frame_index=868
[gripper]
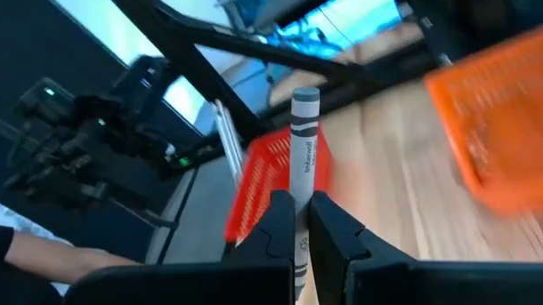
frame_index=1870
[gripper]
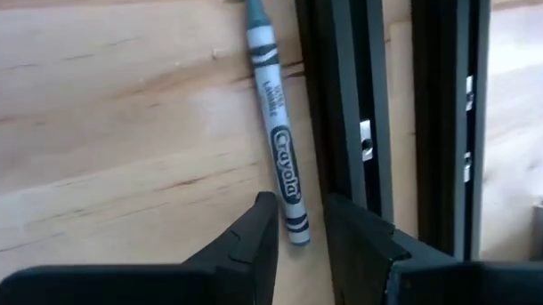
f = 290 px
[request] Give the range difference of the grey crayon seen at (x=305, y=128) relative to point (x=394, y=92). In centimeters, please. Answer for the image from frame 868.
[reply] -31.0cm
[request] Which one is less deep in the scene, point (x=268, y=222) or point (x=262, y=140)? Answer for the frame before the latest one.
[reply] point (x=268, y=222)
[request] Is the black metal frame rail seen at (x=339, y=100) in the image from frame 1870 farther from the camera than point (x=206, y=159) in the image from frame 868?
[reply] nope
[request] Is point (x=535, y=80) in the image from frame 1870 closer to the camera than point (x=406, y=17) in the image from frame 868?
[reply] yep
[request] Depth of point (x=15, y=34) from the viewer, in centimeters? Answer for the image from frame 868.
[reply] 167.9cm
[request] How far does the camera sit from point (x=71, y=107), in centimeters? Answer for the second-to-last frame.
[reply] 49.0cm
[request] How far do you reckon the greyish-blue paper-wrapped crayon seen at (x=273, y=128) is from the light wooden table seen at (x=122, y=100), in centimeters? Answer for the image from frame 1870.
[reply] 4.7cm
